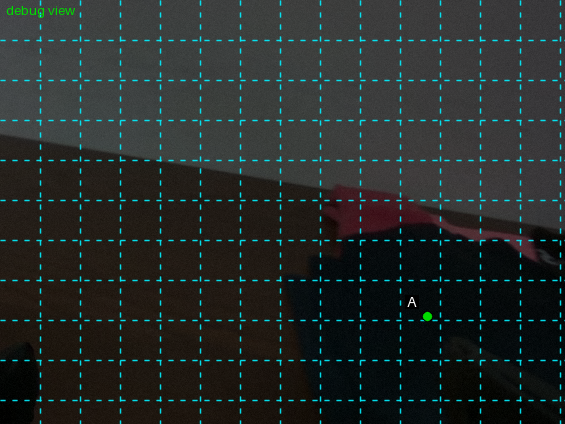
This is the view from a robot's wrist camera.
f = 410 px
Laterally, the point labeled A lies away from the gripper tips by 6.1 inches to the right.
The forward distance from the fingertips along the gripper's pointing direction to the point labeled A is 7.8 inches.
